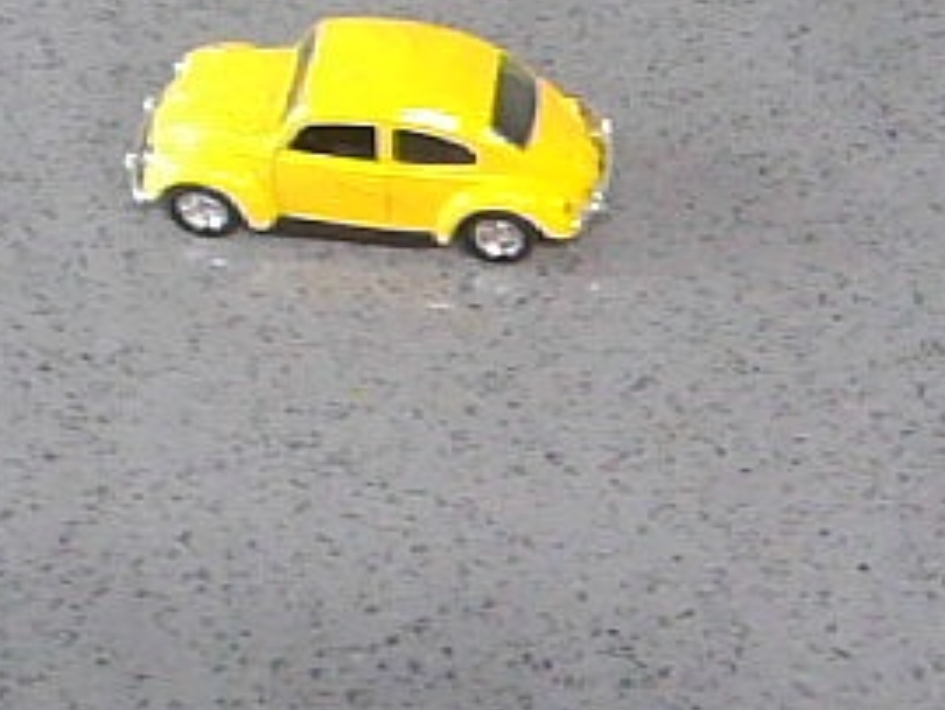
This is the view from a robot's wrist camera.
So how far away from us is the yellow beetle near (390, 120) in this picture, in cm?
About 38.2 centimetres from the camera.
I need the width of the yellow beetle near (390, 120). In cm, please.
The yellow beetle near (390, 120): about 4.7 centimetres.
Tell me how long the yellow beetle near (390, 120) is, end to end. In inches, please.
I make the yellow beetle near (390, 120) about 4.2 inches.
